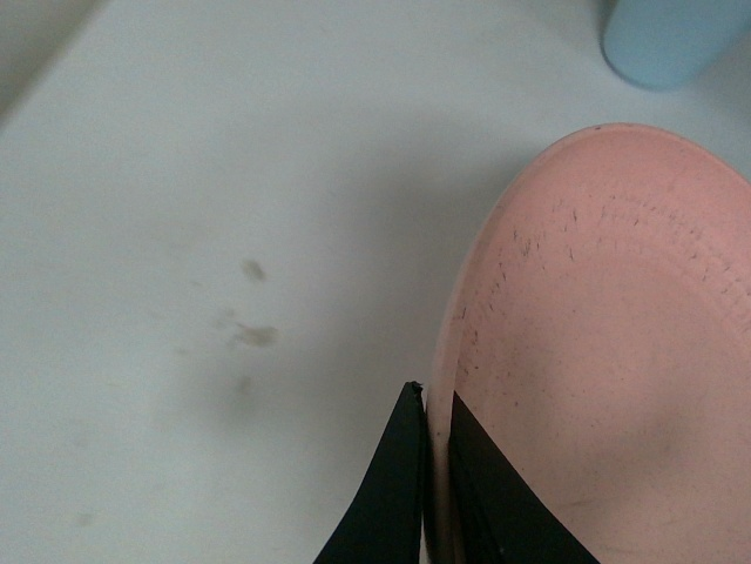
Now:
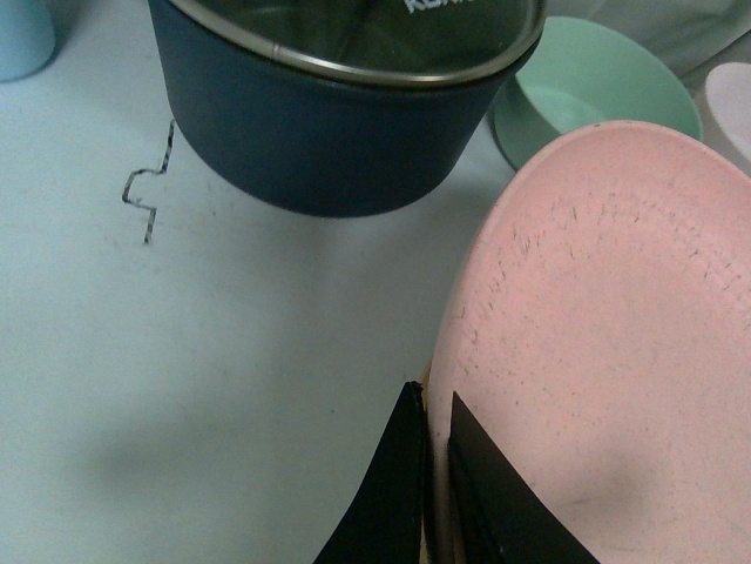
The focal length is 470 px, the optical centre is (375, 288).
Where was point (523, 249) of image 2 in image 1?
moved
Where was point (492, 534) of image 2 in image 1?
on the gripper
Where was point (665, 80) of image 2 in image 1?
out of view
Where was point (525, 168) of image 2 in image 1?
moved
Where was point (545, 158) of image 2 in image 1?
moved
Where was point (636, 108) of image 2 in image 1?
out of view
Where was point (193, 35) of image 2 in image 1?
out of view
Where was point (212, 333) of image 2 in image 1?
out of view
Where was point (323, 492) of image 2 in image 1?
out of view
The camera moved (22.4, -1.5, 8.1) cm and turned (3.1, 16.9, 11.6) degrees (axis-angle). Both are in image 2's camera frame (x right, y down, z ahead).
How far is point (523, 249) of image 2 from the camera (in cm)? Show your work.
In image 1: it moved, so can't triangulate
Depth ~ 13.8 cm
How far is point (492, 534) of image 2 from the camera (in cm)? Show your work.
In image 1: it moves with the camera, so can't triangulate
Depth ~ 6.2 cm
